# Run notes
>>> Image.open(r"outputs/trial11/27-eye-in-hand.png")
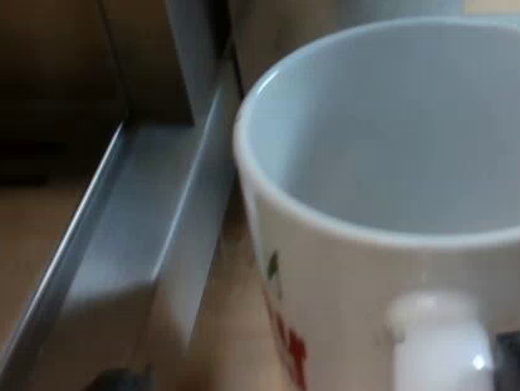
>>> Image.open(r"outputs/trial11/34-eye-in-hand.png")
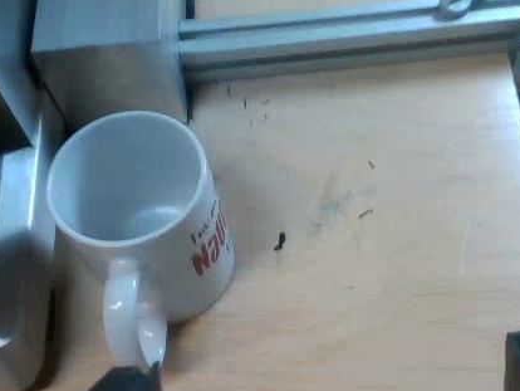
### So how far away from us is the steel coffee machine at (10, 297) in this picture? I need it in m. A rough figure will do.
~0.41 m.

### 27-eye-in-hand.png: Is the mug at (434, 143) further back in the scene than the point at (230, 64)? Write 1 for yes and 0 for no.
0

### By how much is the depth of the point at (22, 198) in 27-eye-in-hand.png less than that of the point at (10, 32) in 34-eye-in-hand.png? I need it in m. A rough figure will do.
0.24 m.

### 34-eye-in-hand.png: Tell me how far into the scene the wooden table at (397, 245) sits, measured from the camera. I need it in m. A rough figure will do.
~0.46 m.

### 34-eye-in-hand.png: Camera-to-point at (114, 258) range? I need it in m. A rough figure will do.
~0.38 m.

